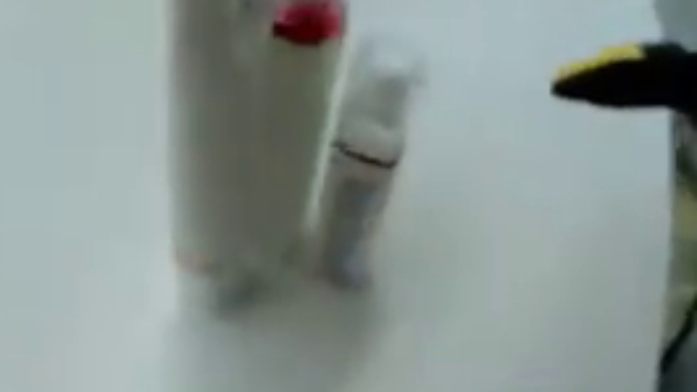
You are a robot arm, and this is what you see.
### Can you estimate how wide the white bottle located at (366, 148) actually is? Answer in a sentence.
The width across the white bottle located at (366, 148) works out to 2.5 cm.

### How far is the white bottle located at (366, 148) from me, looking through this camera? Answer in a sentence.
Seen from the camera, the white bottle located at (366, 148) lies at a depth of 21.5 cm.

